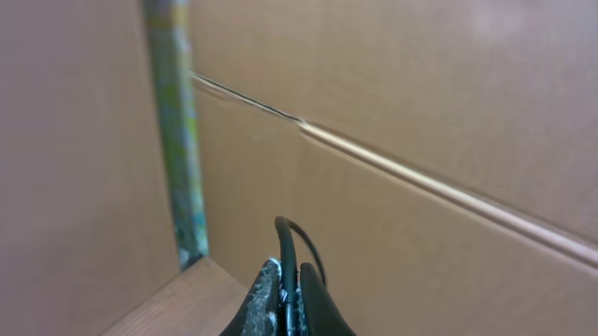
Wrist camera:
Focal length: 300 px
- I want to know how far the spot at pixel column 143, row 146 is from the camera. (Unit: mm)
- ~462 millimetres
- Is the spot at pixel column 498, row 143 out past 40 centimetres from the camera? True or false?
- False
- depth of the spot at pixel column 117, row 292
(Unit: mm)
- ~542 millimetres
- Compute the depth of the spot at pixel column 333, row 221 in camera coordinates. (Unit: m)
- ~0.417 metres
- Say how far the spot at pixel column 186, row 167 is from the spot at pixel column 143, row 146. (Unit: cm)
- ~10.1 centimetres
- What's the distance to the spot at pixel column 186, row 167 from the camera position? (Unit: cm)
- ~55.0 centimetres
